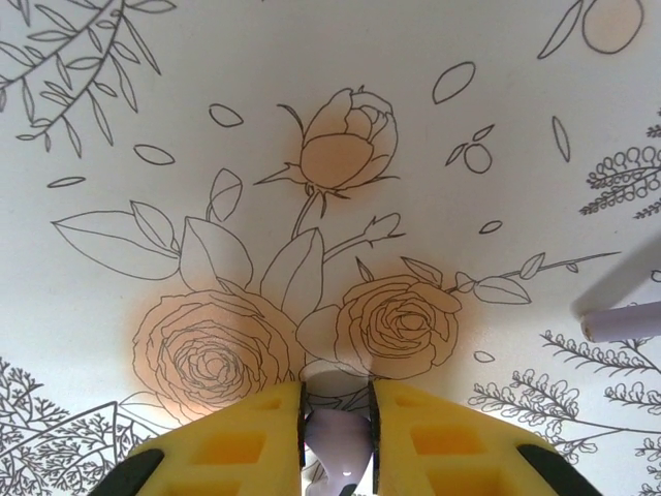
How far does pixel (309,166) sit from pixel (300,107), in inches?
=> 0.4 in
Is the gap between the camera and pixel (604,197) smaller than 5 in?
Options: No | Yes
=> Yes
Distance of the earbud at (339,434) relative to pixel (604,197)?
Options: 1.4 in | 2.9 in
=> 2.9 in
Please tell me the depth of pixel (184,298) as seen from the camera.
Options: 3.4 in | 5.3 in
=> 3.4 in
